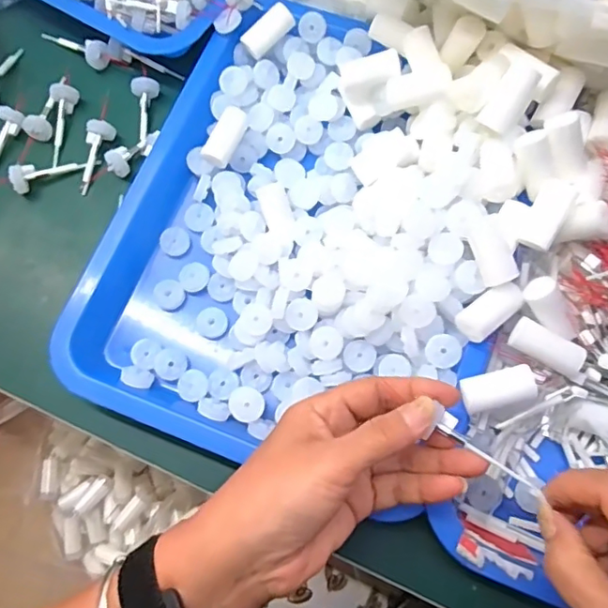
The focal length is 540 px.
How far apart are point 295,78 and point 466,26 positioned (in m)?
0.128

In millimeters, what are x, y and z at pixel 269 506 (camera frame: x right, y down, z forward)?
(-15, 90, 241)

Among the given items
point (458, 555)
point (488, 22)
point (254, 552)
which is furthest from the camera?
point (488, 22)

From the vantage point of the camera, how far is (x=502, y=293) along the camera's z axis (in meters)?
0.328

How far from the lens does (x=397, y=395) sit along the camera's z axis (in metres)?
0.289

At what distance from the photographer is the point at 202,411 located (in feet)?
1.131

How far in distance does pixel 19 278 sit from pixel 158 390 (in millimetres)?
137

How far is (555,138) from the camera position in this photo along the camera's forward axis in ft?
1.058

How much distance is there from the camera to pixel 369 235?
0.367 m

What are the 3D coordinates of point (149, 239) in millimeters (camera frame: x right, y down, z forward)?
(-110, -46, 388)

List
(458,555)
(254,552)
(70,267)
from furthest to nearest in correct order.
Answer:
(70,267)
(458,555)
(254,552)

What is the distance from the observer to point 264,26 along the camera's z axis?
40.7cm

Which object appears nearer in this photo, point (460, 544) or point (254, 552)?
point (254, 552)

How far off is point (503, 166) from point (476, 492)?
20.4cm

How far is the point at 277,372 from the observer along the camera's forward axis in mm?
358

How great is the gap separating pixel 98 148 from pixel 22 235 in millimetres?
87

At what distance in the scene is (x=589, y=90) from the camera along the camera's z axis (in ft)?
1.281

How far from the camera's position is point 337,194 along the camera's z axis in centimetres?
38.2

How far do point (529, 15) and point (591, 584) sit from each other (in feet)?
1.027

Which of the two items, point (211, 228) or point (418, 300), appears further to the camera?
point (211, 228)

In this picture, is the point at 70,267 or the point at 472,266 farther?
the point at 70,267

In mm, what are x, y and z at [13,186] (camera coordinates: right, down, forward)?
(-216, -88, 404)

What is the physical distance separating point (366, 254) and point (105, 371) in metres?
0.185
